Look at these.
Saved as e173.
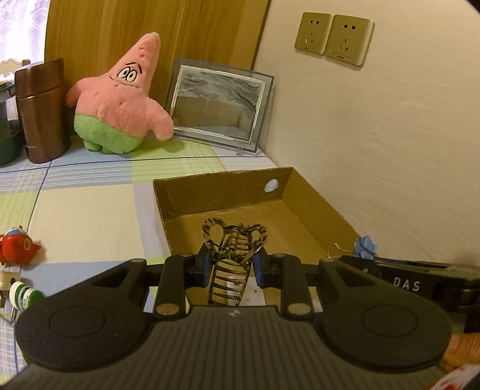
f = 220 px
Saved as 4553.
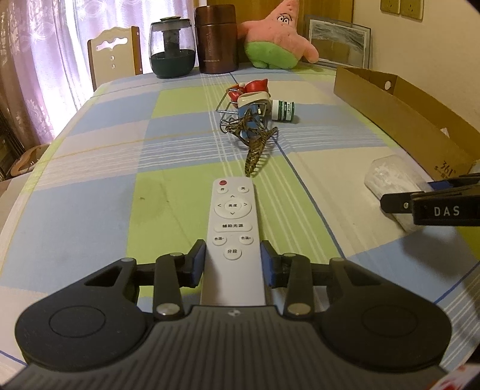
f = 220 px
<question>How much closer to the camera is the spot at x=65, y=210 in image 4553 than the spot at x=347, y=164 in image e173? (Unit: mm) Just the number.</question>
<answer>119</answer>
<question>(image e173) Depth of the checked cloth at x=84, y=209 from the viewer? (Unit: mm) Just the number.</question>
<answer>267</answer>
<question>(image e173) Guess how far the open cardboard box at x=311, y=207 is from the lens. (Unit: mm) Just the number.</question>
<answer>313</answer>
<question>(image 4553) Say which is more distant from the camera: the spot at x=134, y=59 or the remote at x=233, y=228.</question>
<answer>spot at x=134, y=59</answer>
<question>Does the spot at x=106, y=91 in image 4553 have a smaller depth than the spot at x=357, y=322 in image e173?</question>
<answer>no</answer>
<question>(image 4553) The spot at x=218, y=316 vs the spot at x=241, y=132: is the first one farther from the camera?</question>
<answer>no</answer>
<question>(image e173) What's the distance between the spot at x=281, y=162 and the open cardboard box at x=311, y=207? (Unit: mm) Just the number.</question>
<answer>176</answer>
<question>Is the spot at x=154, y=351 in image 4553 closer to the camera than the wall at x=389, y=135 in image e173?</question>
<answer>yes</answer>
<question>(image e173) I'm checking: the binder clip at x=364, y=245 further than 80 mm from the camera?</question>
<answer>yes</answer>
